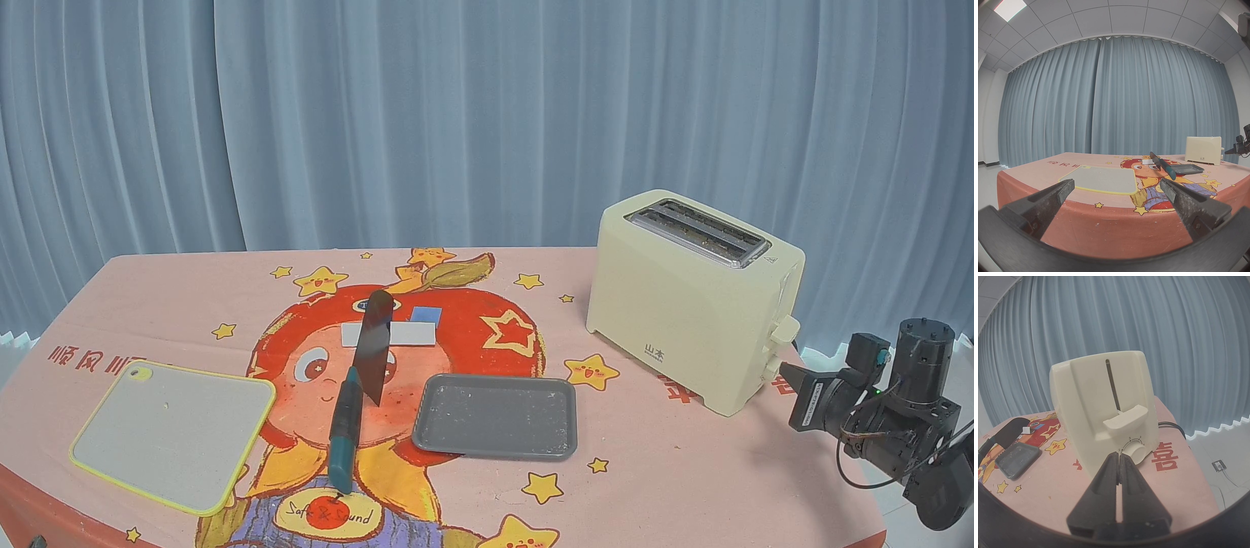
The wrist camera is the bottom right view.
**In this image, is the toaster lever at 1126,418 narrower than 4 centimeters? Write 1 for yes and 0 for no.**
1

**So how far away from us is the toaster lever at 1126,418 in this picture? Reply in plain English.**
The toaster lever at 1126,418 sits 10.6 centimeters from the camera.

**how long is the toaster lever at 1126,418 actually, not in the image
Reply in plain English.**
The real-world length of the toaster lever at 1126,418 comes to approximately 4.8 centimeters.

